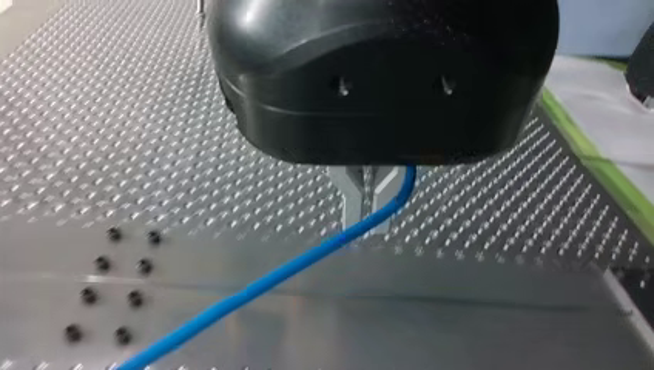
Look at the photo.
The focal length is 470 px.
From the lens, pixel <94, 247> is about 14.1 in away.
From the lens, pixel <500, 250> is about 17.6 in away.
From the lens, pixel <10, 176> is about 15.8 in away.
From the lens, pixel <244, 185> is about 17.7 in away.
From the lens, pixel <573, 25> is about 42.8 in away.
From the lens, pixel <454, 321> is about 14.5 in away.
